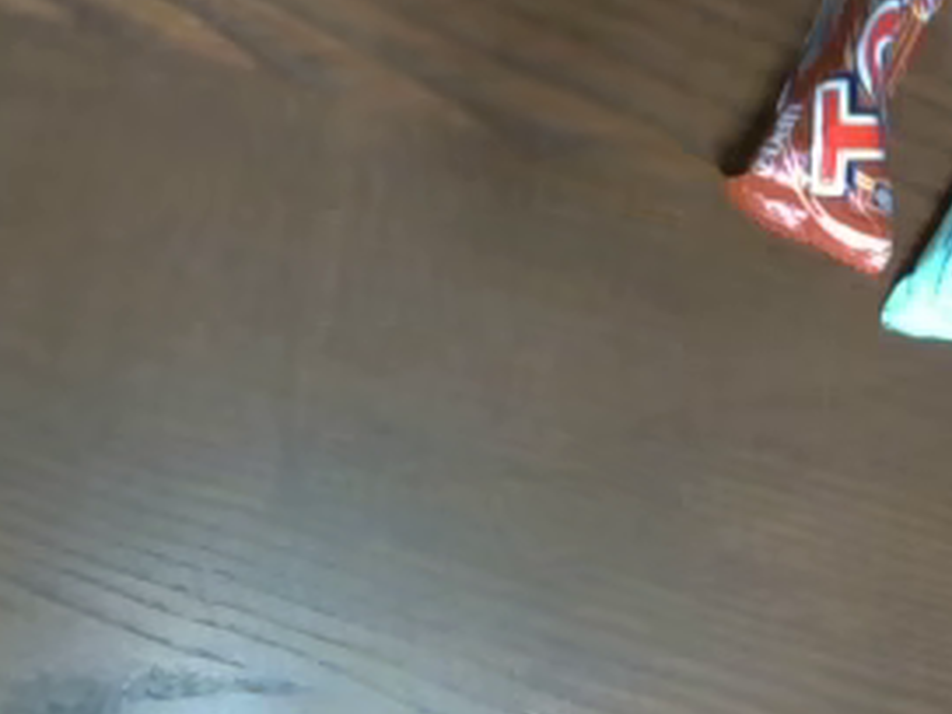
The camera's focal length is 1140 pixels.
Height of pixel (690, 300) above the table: 0.0 cm
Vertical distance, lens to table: 36.0 cm
